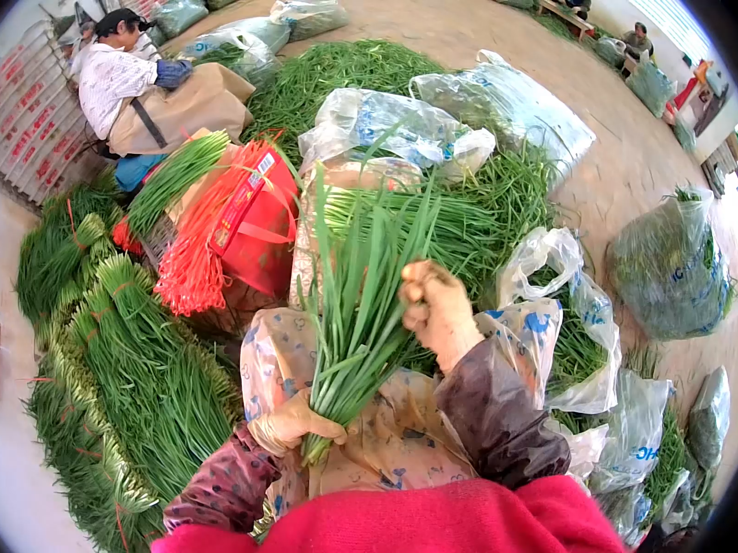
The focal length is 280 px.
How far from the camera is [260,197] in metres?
0.605

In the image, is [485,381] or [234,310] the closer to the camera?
[485,381]

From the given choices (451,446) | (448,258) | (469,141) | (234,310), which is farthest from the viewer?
(234,310)

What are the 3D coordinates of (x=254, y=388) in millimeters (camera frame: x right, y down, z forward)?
(-194, 192, 430)

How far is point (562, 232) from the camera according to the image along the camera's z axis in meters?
0.689

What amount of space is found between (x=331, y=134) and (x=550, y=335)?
0.745 meters

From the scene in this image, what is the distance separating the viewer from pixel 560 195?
3.558ft

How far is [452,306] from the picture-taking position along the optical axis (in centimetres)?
31.4

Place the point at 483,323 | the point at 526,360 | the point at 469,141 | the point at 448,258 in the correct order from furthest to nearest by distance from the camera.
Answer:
1. the point at 469,141
2. the point at 448,258
3. the point at 483,323
4. the point at 526,360

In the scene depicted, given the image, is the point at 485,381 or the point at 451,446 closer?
the point at 485,381

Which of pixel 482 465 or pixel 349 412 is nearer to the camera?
pixel 482 465

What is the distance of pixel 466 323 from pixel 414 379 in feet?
0.843

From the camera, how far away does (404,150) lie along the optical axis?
757 millimetres

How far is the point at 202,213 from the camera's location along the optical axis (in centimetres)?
54.0

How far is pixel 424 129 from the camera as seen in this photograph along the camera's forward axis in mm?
893

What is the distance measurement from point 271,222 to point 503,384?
24.96 inches

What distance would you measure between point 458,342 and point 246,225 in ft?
1.650

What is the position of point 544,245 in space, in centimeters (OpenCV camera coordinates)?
(43.2, -7.5, 59.6)

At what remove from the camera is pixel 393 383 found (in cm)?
47.4

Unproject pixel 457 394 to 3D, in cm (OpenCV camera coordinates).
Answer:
(11.0, 14.3, 31.3)

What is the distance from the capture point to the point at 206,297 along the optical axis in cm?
49.5

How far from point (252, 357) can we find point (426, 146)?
74.8 centimetres

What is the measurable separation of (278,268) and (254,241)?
0.679ft
